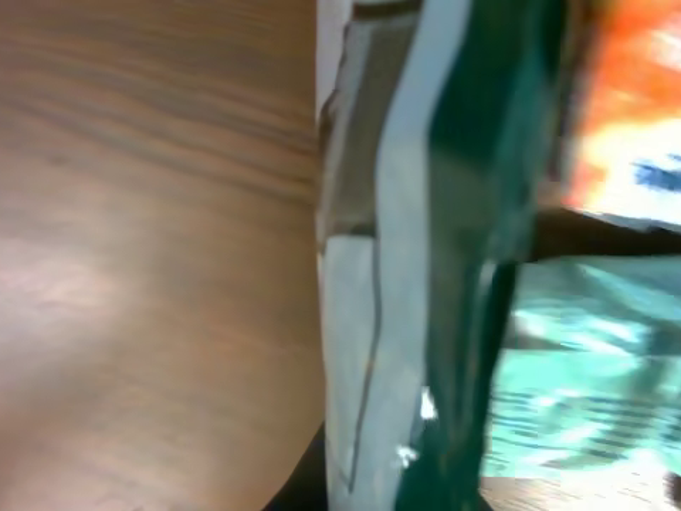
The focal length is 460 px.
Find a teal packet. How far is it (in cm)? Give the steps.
Position in the image: (620, 383)
Opposite edges: (656, 257), (656, 466)
Span in the image = 466 − 257 = 209 px
Actual span ≈ 5.8 cm
Distance = focal length × actual span ÷ span in the image = 460 × 5.8 ÷ 209 = 12.8 cm
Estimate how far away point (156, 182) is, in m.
0.19
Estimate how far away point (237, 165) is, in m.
0.18
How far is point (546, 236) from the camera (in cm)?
15.2
